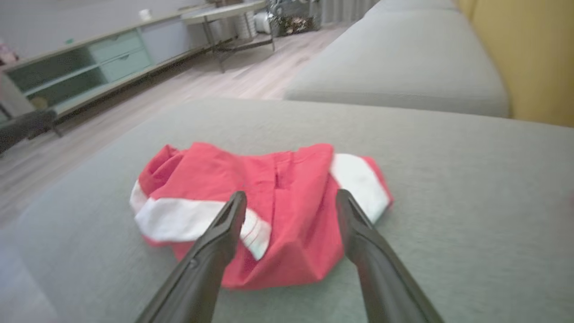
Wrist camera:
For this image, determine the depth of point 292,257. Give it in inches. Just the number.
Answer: 6.3
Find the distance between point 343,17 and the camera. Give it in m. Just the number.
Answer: 3.106
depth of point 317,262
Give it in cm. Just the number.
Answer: 17.4
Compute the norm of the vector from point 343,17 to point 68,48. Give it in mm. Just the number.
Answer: 3190
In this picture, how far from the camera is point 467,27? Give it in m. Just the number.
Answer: 0.817
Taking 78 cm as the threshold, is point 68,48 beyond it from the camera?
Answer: yes
